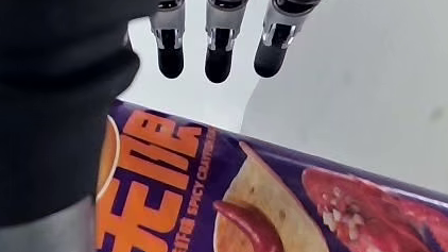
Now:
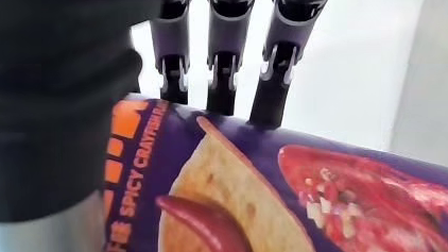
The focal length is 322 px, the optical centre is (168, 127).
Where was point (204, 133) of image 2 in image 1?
moved
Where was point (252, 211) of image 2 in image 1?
moved
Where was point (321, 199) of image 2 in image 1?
moved
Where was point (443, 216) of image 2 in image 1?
moved
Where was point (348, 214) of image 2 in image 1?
moved
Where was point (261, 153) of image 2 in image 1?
moved
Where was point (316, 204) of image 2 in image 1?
moved
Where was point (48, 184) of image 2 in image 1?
on the gripper
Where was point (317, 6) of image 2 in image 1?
on the gripper
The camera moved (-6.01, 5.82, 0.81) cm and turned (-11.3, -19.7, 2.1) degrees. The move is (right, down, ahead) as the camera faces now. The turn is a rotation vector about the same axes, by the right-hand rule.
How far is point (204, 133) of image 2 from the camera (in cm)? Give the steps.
Match in image 1: it moved, so can't triangulate
Depth by eye ≈ 9.8 cm
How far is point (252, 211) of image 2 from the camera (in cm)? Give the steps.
Match in image 1: it moved, so can't triangulate
Depth by eye ≈ 9.1 cm
